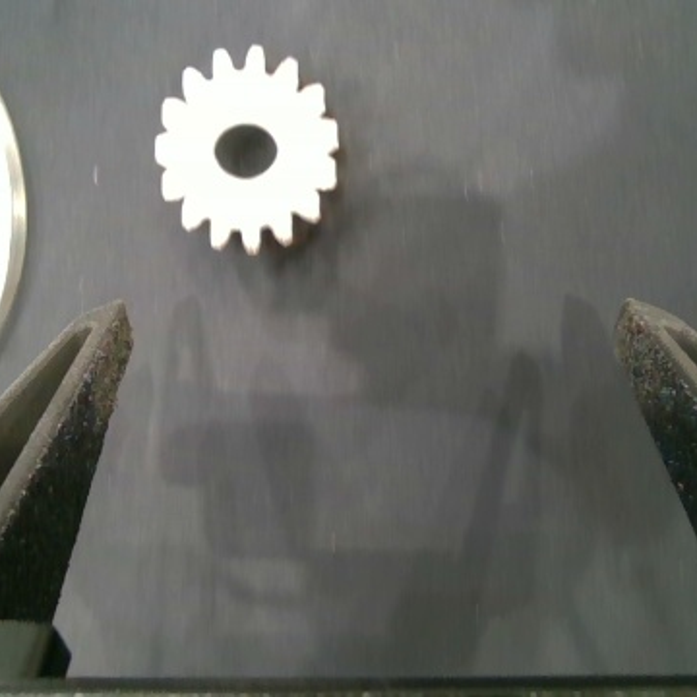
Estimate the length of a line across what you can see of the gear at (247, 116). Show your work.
Physical span ≈ 4.4 cm
Opposite edges: (241, 234), (252, 47)
Span in the image = sqrt((252 - 241)^2 + (234 - 47)^2) = 187 px
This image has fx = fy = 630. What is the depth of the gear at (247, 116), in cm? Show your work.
Depth = focal length * physical span / span in the image = 630 * 4.4 / 187 = 14.8 cm
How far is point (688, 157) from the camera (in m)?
0.153
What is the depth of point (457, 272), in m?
0.165
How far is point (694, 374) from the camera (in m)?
0.098
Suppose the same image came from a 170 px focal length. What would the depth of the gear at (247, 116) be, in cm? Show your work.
Depth = focal length * physical span / span in the image = 170 * 4.4 / 187 = 4.0 cm
